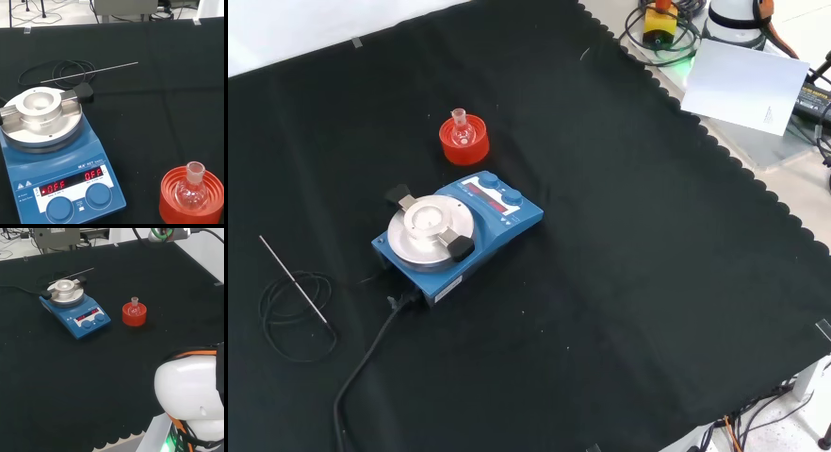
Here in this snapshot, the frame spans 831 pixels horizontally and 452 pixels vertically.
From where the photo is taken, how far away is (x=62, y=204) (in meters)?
0.535

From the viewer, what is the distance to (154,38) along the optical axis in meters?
0.990

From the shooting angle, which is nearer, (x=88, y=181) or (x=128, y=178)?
(x=88, y=181)

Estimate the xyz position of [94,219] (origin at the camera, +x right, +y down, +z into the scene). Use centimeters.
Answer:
(-2.6, 16.1, 53.6)

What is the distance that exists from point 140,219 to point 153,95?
31.5cm

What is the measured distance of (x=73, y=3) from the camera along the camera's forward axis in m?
2.787

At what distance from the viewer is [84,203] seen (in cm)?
54.2

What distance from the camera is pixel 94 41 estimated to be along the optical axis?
977mm

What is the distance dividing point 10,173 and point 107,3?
1833 mm

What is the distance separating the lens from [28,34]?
1012 mm

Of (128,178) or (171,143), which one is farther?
(171,143)

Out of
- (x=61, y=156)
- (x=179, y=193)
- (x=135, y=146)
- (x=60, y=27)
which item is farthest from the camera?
(x=60, y=27)

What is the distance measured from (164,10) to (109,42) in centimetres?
177.4

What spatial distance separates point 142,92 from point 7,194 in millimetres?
369

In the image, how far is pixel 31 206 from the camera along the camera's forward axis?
53.2 centimetres

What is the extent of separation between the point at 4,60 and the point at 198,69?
0.486 meters

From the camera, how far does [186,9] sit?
2.695 m

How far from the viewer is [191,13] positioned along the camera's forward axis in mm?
2635

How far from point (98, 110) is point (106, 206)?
261 mm

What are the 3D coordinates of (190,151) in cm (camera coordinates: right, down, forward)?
(14.6, 7.5, 66.7)

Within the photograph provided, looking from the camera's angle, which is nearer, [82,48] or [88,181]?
[88,181]

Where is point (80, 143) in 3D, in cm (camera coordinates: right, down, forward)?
(-5.4, 5.3, 60.2)

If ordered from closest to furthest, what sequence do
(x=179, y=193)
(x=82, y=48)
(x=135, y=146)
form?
(x=179, y=193) < (x=135, y=146) < (x=82, y=48)
